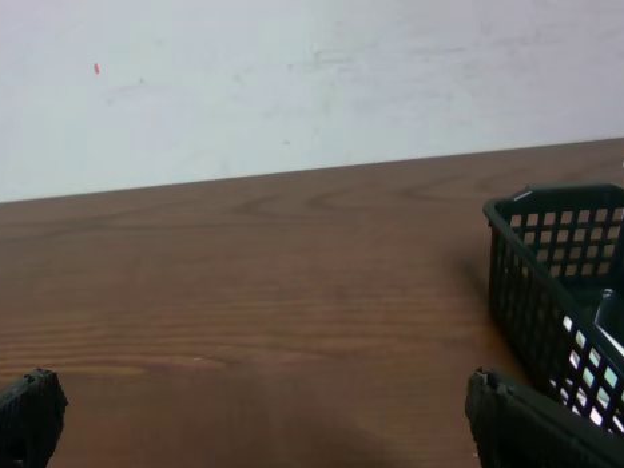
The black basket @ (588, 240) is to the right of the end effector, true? yes
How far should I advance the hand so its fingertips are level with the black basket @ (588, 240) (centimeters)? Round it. 22 cm
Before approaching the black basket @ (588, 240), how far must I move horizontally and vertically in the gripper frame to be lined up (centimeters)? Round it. 25 cm right / 7 cm down
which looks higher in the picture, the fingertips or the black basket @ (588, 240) the black basket @ (588, 240)
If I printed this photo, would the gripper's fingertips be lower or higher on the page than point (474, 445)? higher
